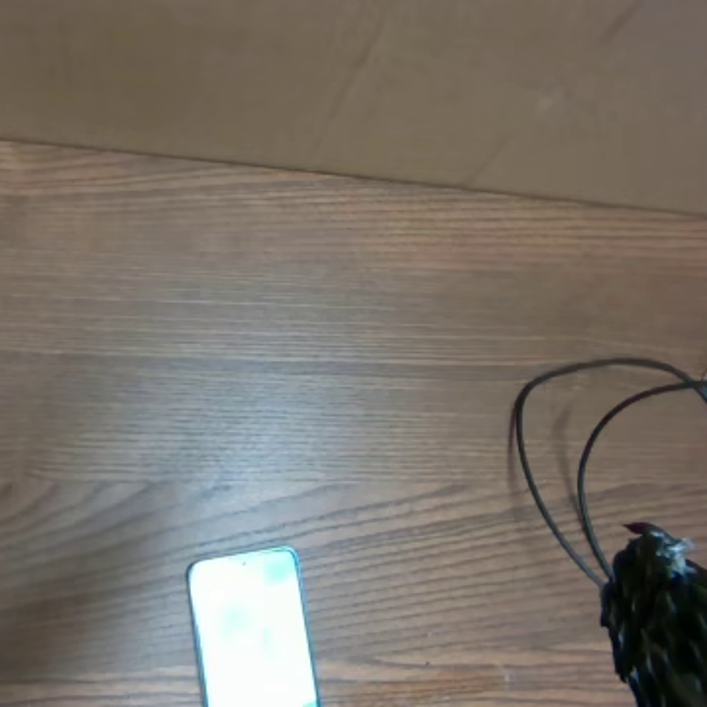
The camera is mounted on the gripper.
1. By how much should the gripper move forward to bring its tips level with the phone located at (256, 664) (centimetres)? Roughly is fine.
22
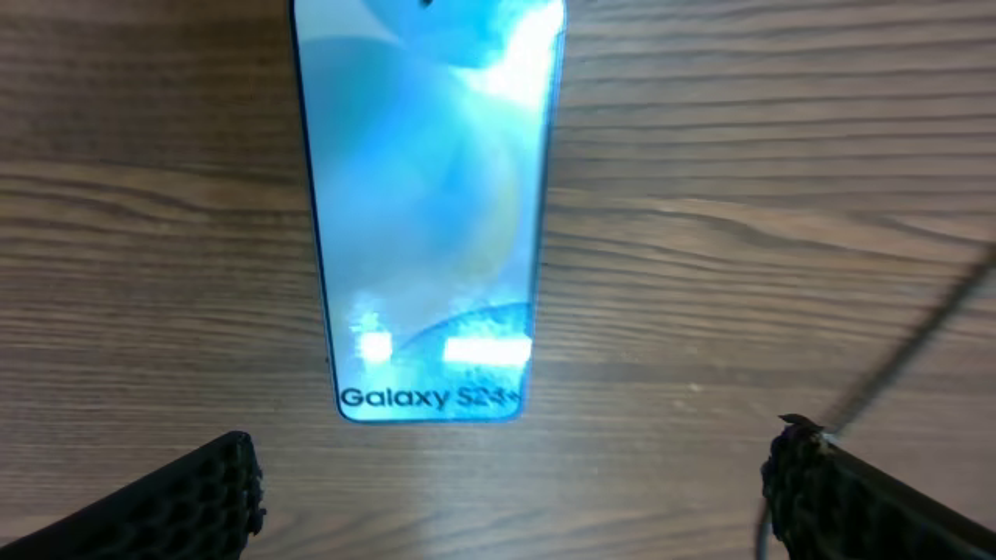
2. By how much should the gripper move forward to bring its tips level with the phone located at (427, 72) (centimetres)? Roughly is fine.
9
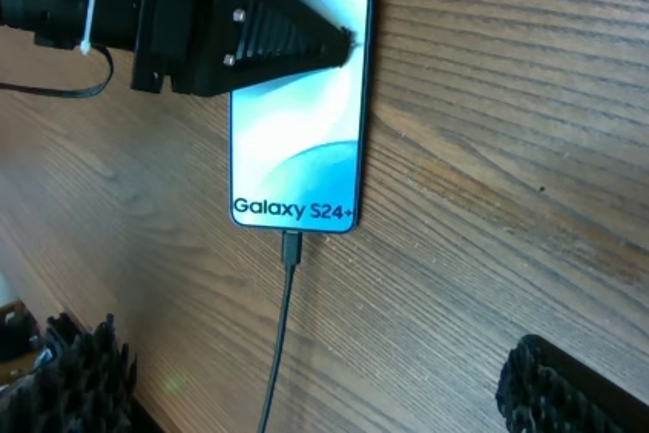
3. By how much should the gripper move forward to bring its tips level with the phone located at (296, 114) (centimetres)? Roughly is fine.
20
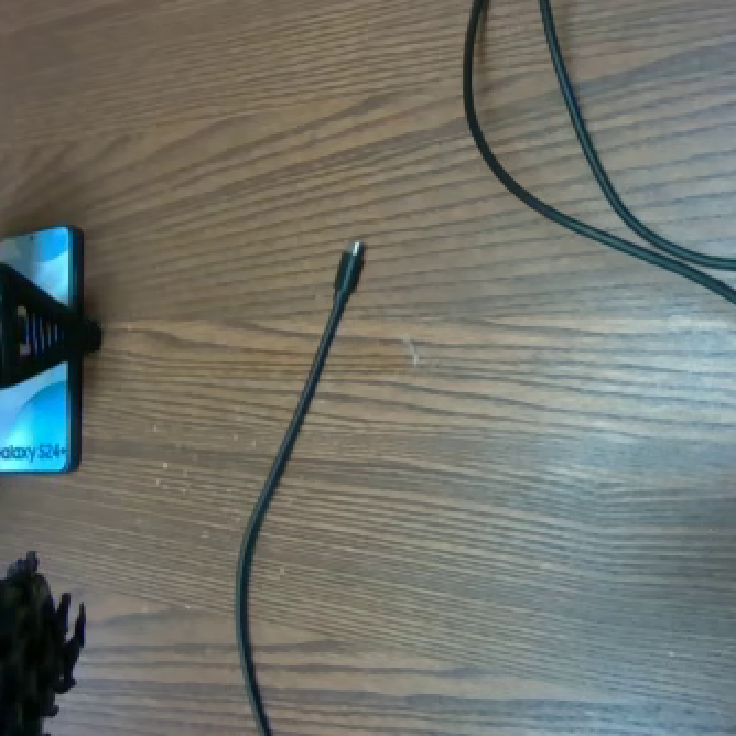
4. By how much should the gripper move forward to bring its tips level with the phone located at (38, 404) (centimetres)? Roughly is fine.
32
